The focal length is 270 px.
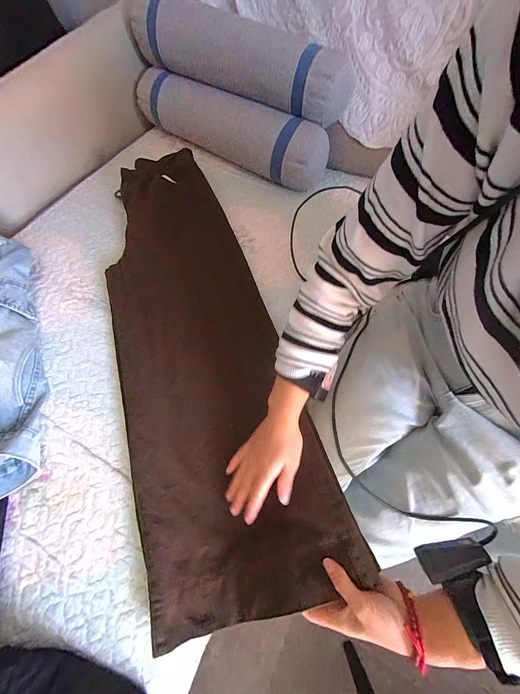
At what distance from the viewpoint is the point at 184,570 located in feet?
1.21

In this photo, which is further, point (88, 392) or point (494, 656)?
point (88, 392)

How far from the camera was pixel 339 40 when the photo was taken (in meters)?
0.64

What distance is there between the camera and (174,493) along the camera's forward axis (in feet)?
1.32

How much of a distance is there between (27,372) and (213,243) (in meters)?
0.43

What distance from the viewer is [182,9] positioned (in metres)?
0.66

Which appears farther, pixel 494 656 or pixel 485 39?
pixel 494 656

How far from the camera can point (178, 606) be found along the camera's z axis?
1.148 ft

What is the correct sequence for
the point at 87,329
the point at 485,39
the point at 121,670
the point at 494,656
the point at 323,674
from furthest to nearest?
the point at 323,674
the point at 87,329
the point at 121,670
the point at 494,656
the point at 485,39

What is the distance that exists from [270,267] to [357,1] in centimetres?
61.5

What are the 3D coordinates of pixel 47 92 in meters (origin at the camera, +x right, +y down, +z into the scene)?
(-0.541, -0.648, 0.686)

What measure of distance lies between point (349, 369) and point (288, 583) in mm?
302

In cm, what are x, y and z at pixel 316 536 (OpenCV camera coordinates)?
(7.3, 24.3, 34.7)

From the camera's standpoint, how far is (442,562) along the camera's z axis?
0.31 m

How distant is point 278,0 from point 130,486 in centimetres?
110.0

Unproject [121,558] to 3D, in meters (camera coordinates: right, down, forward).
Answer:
(-0.197, 0.301, 0.384)

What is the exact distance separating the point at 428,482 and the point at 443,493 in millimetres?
21

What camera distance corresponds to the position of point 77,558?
0.38 meters

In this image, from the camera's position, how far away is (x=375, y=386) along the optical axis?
0.42m

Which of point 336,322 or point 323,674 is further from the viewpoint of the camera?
point 323,674

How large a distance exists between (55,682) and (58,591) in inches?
3.45

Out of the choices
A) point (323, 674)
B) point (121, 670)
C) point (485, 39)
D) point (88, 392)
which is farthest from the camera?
point (323, 674)

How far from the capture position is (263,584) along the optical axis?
1.142 ft
